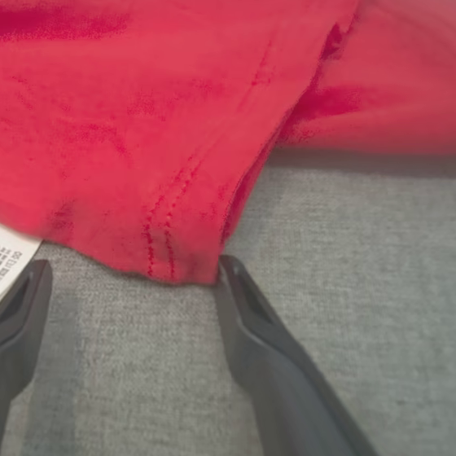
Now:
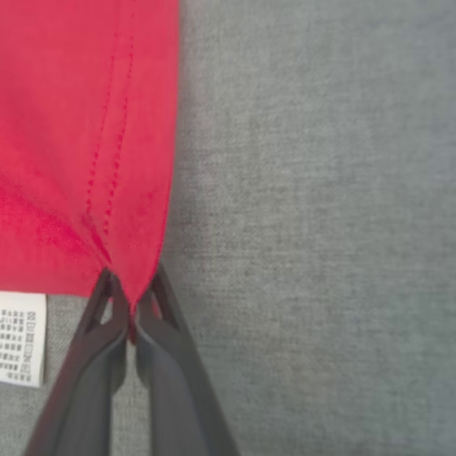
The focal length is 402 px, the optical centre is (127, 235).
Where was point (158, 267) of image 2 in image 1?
moved
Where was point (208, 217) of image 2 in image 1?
moved
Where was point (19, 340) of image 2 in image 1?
moved
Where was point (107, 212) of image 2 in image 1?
moved
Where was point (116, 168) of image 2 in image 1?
moved
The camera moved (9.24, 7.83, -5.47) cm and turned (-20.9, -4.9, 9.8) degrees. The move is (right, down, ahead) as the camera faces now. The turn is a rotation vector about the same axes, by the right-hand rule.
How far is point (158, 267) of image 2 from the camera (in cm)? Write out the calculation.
In image 1: it moved, so can't triangulate
Depth by eye ≈ 9.3 cm
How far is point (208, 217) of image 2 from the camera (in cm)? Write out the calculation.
In image 1: it moved, so can't triangulate
Depth by eye ≈ 10.0 cm
